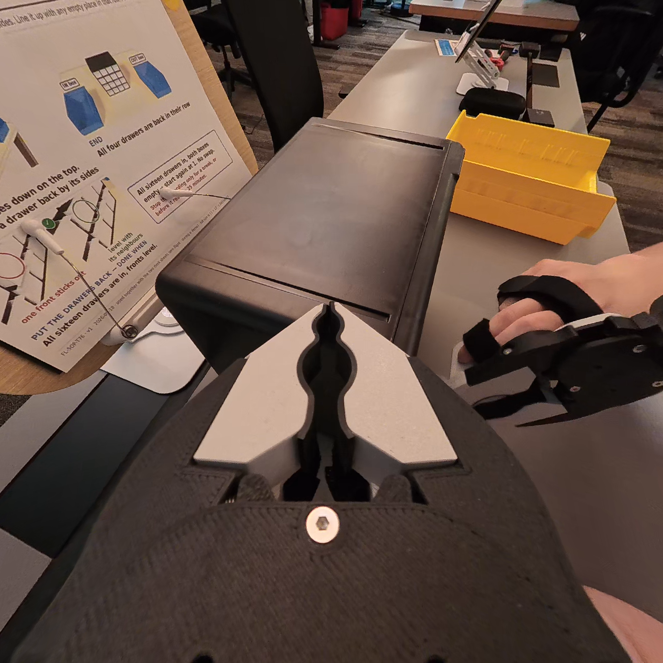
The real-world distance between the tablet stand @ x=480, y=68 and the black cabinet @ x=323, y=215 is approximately 46.9 in.
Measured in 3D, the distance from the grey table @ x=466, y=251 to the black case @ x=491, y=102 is 27.7 in.
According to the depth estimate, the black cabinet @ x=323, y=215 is 8.0 in from the camera.
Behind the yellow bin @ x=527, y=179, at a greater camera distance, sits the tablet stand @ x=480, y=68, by 18.8 in.
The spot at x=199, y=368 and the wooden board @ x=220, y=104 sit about 12.2 in from each other.
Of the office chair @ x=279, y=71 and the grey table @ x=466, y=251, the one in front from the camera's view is the grey table.
